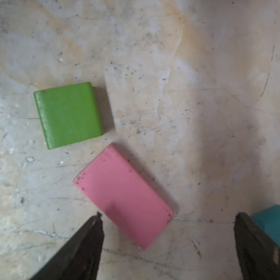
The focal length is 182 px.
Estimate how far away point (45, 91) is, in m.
0.10
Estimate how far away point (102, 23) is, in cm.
12.2
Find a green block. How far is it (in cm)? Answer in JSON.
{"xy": [69, 115], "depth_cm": 10.2}
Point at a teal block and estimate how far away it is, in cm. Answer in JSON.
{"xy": [275, 225], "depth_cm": 14.3}
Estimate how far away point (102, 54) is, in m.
0.12
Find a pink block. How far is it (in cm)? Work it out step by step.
Position in the image: (124, 195)
Endpoints: (91, 162), (160, 233)
Size in pixels = √((160 - 91)² + (233 - 162)²) = 99 px
Actual size ≈ 6.0 cm
Distance = focal length · actual size / size in pixels = 182 · 6.0 / 99 = 11.0 cm
